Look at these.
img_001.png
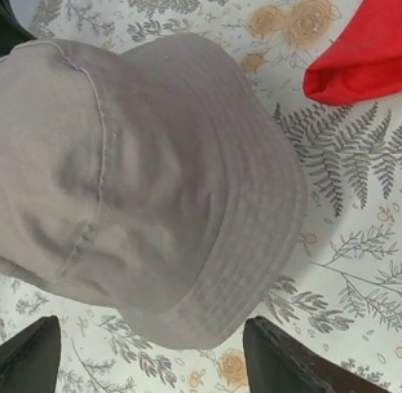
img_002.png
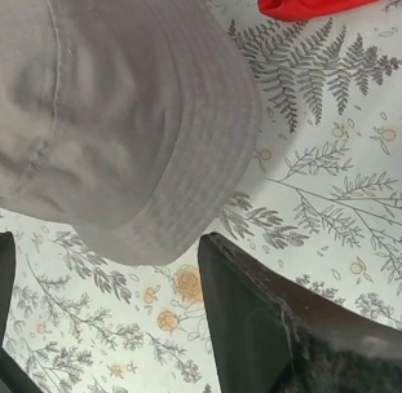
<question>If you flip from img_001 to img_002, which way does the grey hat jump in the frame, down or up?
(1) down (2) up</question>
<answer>2</answer>
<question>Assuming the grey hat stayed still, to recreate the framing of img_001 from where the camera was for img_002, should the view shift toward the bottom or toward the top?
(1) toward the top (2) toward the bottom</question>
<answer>1</answer>
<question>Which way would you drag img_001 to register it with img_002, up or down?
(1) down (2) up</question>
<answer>2</answer>
